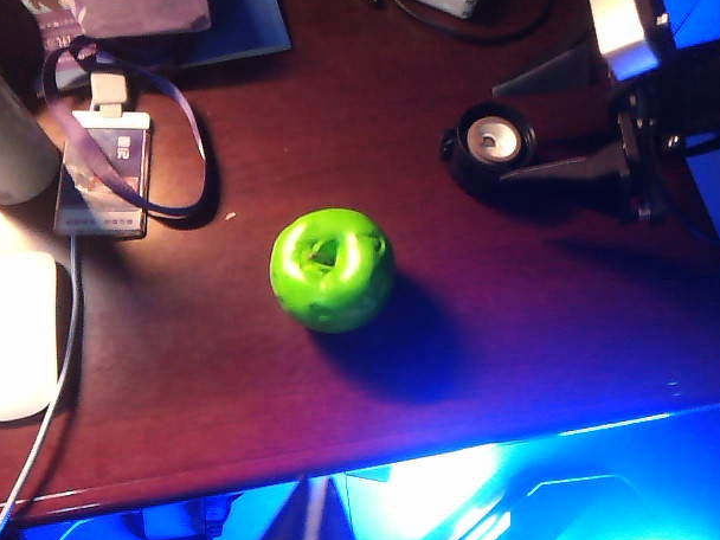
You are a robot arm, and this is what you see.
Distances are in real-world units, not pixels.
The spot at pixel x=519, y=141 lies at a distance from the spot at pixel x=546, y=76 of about 5 cm.
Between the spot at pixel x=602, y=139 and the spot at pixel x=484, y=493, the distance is 76 cm.
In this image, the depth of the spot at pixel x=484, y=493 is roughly 100 cm.
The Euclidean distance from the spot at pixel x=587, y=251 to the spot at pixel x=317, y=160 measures 22 cm.
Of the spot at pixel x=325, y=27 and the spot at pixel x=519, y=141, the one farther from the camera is the spot at pixel x=325, y=27.
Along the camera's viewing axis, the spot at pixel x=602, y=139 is 45 cm out.
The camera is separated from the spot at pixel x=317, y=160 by 43 cm.
